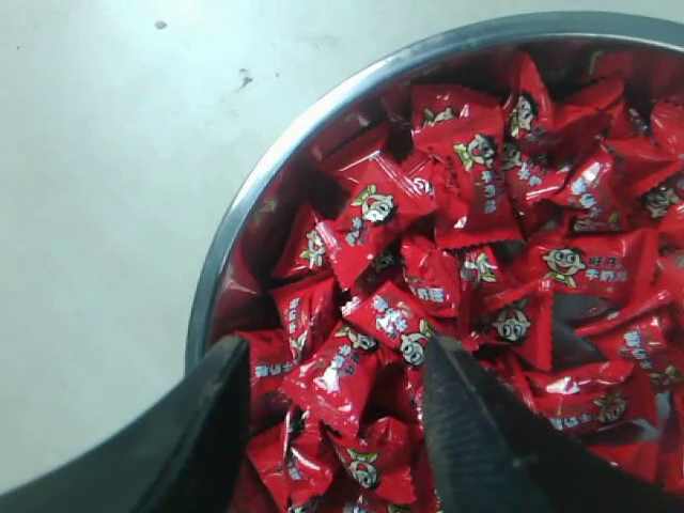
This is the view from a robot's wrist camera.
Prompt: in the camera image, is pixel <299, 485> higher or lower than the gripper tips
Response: lower

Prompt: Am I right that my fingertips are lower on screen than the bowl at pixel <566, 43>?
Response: yes

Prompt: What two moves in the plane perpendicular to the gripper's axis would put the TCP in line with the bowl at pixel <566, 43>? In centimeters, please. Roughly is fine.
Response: 7 cm to the right, 7 cm up

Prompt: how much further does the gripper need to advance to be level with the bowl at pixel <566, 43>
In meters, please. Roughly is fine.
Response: 0.07 m

